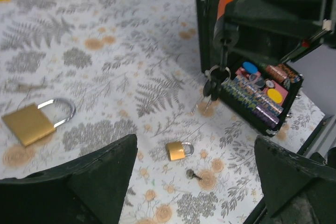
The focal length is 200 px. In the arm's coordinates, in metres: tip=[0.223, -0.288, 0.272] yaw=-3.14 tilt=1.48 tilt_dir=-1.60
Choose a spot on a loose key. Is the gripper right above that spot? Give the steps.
Loose key: pixel (191, 174)
Going straight down, the gripper lands at: (145, 203)
Gap right in the picture ≈ 0.084 m
Gap up in the picture ≈ 0.059 m
Picture right, in the arm's axes = (cos(yaw), sin(yaw)) = (cos(-3.14), sin(-3.14)) = (-1.000, -0.002)
Picture up, in the arm's axes = (-sin(yaw), cos(yaw)) = (0.002, -1.000)
Move = gap right * picture right + gap up * picture up = 0.084 * (-1.000, -0.002) + 0.059 * (0.002, -1.000) = (-0.084, -0.059) m
Goal = tip + move = (0.223, -0.288) + (-0.084, -0.059) = (0.139, -0.347) m
Length of the move = sqrt((-0.084)^2 + (-0.059)^2) = 0.103 m
Lined up (within 0.02 m)? 0.103 >= 0.02, so no
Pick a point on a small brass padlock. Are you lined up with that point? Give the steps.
Small brass padlock: pixel (175, 150)
Going straight down, the gripper lands at: (145, 203)
Gap right in the picture ≈ 0.044 m
Gap up in the picture ≈ 0.100 m
Picture right, in the arm's axes = (cos(yaw), sin(yaw)) = (cos(-3.14), sin(-3.14)) = (-1.000, -0.002)
Picture up, in the arm's axes = (-sin(yaw), cos(yaw)) = (0.002, -1.000)
Move = gap right * picture right + gap up * picture up = 0.044 * (-1.000, -0.002) + 0.100 * (0.002, -1.000) = (-0.044, -0.100) m
Goal = tip + move = (0.223, -0.288) + (-0.044, -0.100) = (0.179, -0.388) m
Length of the move = sqrt((-0.044)^2 + (-0.100)^2) = 0.109 m
Lined up (within 0.02 m)? 0.109 >= 0.02, so no
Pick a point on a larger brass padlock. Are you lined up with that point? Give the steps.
Larger brass padlock: pixel (28, 123)
Going straight down, the gripper lands at: (145, 203)
Gap right in the picture ≈ -0.214 m
Gap up in the picture ≈ 0.105 m
Picture right, in the arm's axes = (cos(yaw), sin(yaw)) = (cos(-3.14), sin(-3.14)) = (-1.000, -0.002)
Picture up, in the arm's axes = (-sin(yaw), cos(yaw)) = (0.002, -1.000)
Move = gap right * picture right + gap up * picture up = -0.214 * (-1.000, -0.002) + 0.105 * (0.002, -1.000) = (0.214, -0.105) m
Goal = tip + move = (0.223, -0.288) + (0.214, -0.105) = (0.437, -0.393) m
Length of the move = sqrt(0.214^2 + (-0.105)^2) = 0.238 m
Lined up (within 0.02 m)? 0.238 >= 0.02, so no
